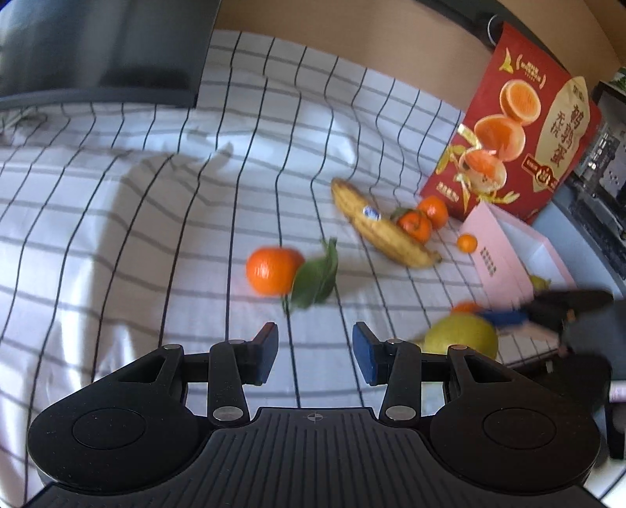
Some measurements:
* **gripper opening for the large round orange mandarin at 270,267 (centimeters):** 3.7
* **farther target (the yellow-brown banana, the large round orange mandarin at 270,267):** yellow-brown banana
